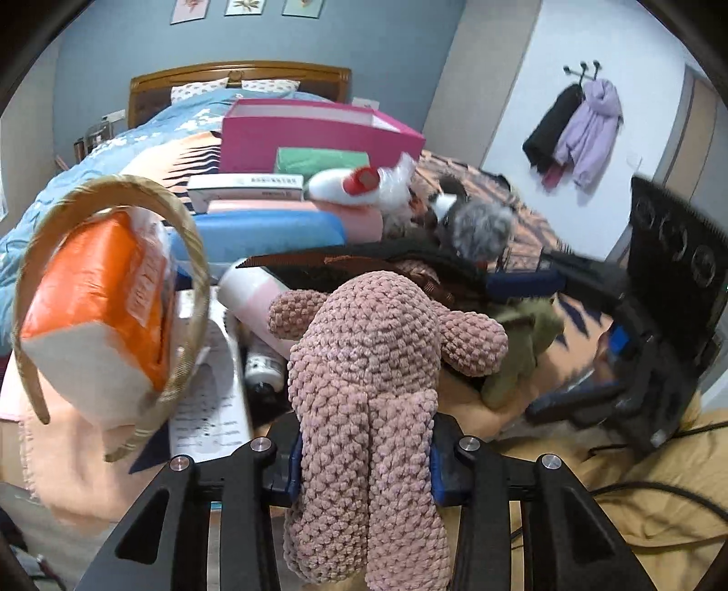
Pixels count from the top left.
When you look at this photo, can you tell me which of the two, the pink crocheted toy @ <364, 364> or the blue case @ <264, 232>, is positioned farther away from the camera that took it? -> the blue case
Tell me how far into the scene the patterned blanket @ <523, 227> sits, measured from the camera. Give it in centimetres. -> 51.3 cm
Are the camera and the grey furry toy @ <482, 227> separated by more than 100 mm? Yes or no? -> yes
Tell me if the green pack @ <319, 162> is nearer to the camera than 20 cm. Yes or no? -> no
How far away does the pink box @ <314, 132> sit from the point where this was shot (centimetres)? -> 30.2 cm
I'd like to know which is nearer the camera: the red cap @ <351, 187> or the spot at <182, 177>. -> the red cap @ <351, 187>
